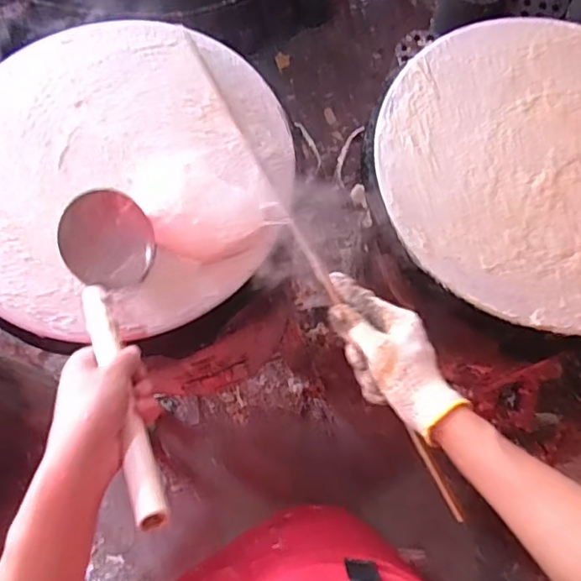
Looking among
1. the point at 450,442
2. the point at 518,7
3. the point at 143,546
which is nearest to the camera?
the point at 450,442

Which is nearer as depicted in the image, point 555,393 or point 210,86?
point 210,86

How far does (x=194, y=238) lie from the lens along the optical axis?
22.10 inches

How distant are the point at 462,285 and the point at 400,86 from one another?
241 millimetres

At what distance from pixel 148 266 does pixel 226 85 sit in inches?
8.83

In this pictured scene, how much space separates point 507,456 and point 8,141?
0.582m

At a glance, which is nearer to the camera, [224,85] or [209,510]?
[224,85]

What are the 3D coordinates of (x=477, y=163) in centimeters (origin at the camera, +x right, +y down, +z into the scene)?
(19.7, -13.4, 59.6)

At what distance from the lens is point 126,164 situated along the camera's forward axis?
23.69 inches

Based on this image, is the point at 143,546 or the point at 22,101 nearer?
the point at 22,101

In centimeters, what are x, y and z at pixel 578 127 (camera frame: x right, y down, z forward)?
(31.4, -17.8, 61.6)

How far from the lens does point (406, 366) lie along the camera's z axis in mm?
477

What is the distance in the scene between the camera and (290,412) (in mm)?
1381

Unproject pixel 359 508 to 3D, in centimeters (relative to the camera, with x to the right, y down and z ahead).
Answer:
(16.3, 51.2, 133.0)

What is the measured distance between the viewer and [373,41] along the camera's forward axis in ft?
5.444

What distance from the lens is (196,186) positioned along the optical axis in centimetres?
56.3

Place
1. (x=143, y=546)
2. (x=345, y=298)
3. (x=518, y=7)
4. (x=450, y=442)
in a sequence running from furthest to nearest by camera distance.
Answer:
(x=143, y=546) > (x=518, y=7) > (x=345, y=298) > (x=450, y=442)

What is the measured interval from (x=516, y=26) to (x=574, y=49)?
0.072 meters

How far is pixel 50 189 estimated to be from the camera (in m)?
0.597

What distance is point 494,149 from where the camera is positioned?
1.972ft

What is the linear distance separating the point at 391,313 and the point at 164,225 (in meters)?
0.237

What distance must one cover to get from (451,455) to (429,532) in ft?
3.094

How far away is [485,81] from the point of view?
0.636m
